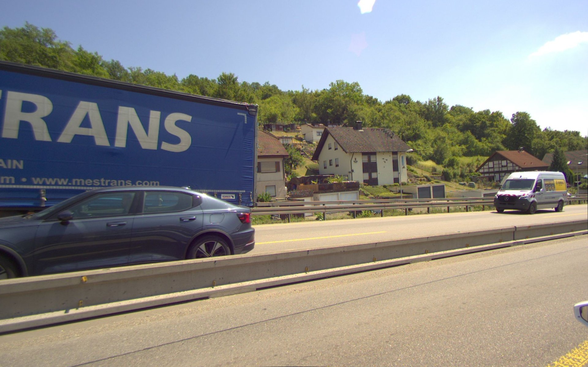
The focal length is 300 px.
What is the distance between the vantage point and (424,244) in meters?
6.45

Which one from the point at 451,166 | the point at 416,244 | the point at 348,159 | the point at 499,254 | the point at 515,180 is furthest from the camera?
the point at 451,166

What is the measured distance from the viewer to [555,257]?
6.46 metres

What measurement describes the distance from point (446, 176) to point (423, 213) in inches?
2115

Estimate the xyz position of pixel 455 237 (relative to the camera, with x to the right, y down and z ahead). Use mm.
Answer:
(3692, 1149, 6988)

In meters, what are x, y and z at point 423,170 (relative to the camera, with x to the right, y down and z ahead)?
(28.17, -3.18, 66.59)

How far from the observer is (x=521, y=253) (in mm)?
6767

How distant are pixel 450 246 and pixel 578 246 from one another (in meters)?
3.84

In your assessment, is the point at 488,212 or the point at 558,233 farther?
the point at 488,212

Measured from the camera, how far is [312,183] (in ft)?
126

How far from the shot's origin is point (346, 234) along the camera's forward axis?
9.48 meters

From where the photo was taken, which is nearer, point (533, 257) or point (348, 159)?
point (533, 257)

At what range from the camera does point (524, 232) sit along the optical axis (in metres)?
8.40

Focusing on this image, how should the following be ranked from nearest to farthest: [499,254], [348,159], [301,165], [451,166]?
[499,254]
[348,159]
[301,165]
[451,166]

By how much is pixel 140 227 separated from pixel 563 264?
25.5 ft

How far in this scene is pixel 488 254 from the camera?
6.78 meters

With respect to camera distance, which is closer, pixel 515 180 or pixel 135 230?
pixel 135 230

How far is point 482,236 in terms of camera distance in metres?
7.57

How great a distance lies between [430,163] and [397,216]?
2312 inches

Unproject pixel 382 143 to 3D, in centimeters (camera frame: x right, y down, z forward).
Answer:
(1491, -698, 5209)

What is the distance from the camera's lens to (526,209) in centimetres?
1922

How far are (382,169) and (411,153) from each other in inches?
1077

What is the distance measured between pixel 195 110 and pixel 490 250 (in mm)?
8036
